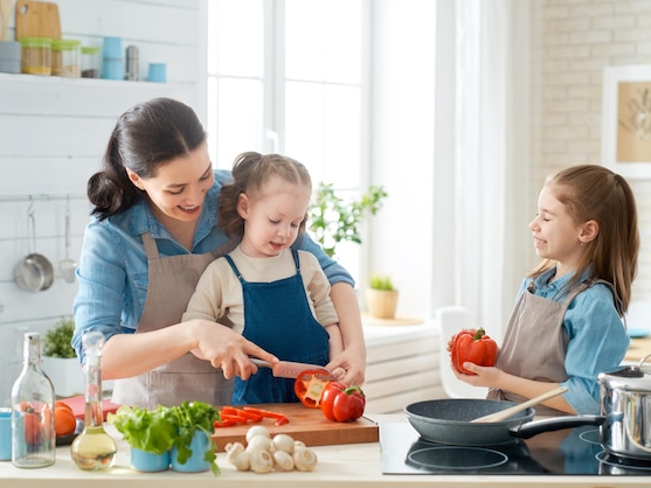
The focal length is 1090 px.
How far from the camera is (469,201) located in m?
6.27

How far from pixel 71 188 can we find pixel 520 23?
3157 millimetres

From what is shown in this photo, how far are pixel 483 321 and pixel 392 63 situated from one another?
5.19 ft

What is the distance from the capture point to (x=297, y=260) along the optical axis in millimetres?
2987

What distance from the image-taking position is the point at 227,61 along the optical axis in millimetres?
5472

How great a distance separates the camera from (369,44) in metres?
6.33

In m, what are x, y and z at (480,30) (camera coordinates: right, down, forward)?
(0.89, -1.21, 6.17)

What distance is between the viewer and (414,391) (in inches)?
230

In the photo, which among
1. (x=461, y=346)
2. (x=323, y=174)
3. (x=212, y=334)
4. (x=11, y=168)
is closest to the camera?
(x=212, y=334)

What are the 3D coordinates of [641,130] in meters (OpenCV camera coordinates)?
(1.84, -0.67, 6.33)

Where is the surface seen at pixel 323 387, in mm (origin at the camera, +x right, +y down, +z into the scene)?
(-6, 343, 2600)

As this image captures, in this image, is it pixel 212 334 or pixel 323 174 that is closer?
pixel 212 334

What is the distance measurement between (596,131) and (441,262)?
4.17ft

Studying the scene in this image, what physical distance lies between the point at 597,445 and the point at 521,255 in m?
4.36

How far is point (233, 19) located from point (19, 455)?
3.65m

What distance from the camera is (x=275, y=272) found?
293 cm

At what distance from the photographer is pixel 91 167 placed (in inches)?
179

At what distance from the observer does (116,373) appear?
264 centimetres

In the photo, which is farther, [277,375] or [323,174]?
[323,174]

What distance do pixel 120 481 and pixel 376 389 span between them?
353 cm

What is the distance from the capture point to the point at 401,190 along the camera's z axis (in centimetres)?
631

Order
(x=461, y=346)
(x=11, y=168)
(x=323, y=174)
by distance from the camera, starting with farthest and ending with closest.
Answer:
(x=323, y=174) → (x=11, y=168) → (x=461, y=346)

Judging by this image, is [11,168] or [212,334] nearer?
[212,334]
